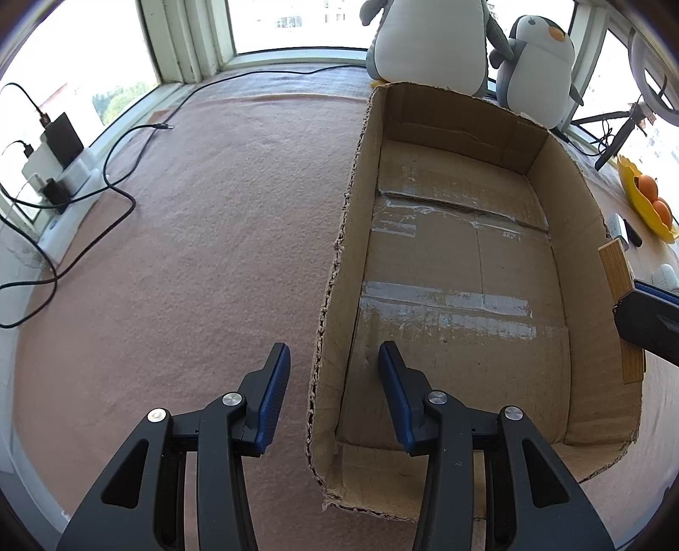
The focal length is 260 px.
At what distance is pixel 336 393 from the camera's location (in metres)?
0.10

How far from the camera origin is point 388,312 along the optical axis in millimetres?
138

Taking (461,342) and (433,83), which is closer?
(461,342)

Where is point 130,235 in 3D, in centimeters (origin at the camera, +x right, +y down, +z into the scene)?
(-17.8, -4.1, 17.3)

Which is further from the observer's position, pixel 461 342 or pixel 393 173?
pixel 393 173

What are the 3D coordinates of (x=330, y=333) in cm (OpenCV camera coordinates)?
(-0.1, 1.7, 8.5)

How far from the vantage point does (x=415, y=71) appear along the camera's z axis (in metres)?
0.25

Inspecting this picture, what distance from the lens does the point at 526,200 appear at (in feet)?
0.58

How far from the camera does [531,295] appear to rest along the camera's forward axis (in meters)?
0.14

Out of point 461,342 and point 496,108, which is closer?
point 461,342

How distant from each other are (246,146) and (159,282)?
6.01 inches

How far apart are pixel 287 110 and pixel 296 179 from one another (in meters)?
0.13

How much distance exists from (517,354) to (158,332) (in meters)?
0.22

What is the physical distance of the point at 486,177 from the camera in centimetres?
19.0

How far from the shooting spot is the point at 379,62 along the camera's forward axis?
0.838 ft

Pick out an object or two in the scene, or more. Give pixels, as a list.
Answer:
- clothespin (615, 276)
- yellow fruit bowl (645, 204)

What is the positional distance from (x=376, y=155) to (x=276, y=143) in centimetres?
10.4

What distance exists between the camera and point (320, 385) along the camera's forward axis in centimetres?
7.2
